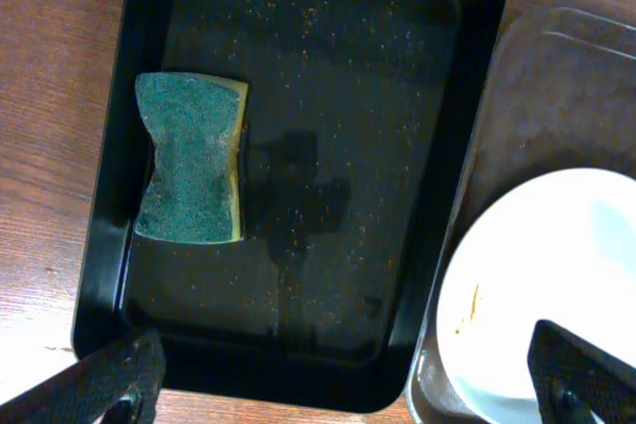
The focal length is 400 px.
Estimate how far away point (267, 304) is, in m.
0.260
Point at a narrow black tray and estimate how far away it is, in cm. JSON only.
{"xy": [283, 311], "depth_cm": 26.2}
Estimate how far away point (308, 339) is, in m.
0.266
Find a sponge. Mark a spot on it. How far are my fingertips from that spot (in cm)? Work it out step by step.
Where the fingertips would meet: pixel (344, 345), depth ≈ 9.5 cm
Sponge: pixel (191, 103), depth ≈ 20.6 cm
Ahead = object depth − fingertip depth = 20.6 − 9.5 = 11.1 cm
Right of the fingertips ≈ -8.1 cm
Down from the fingertips ≈ -8.6 cm
Total distance = √(ahead² + right² + down²) = √(11.1² + (-8.1)² + (-8.6)²) = 16.2 cm
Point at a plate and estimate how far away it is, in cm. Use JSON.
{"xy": [567, 252], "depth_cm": 28.5}
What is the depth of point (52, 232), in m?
0.239
